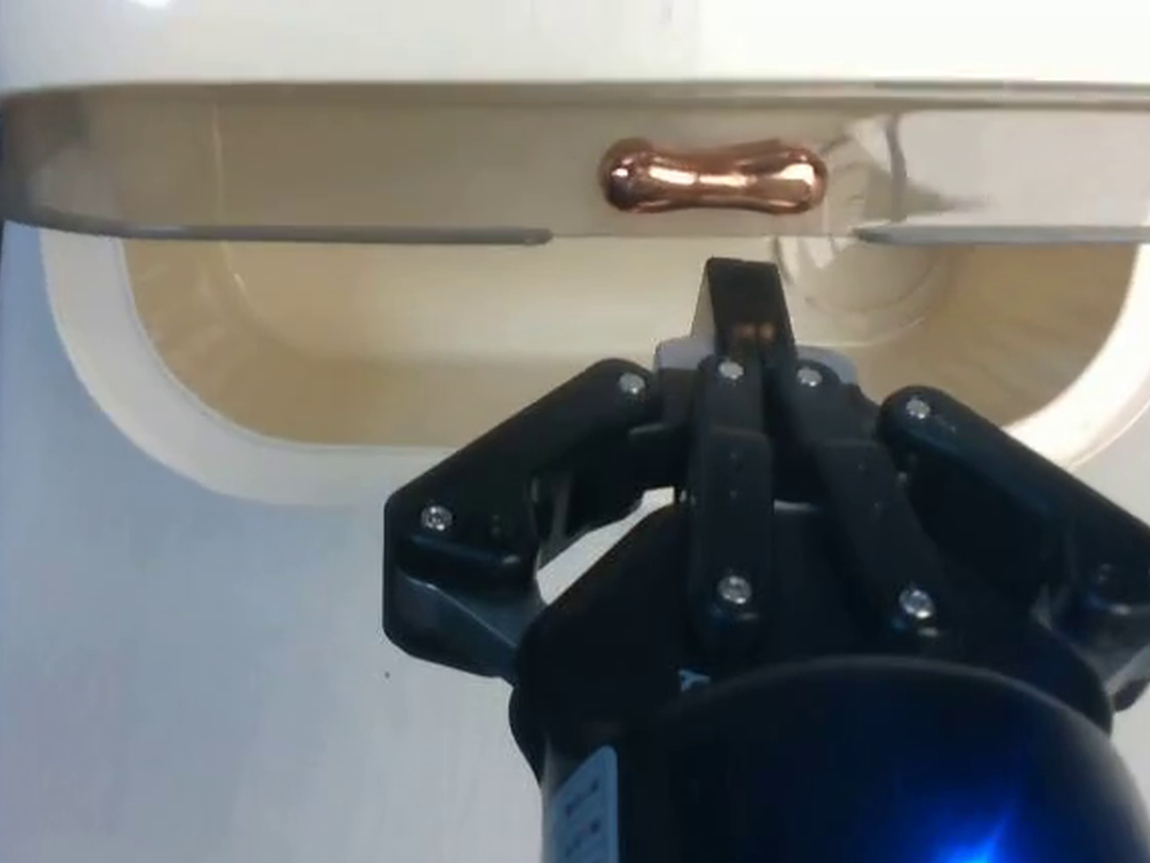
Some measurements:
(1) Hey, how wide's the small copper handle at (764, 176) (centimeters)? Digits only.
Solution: 1.1
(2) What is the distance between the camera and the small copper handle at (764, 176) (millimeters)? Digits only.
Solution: 242
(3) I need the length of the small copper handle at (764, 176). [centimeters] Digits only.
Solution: 4.5
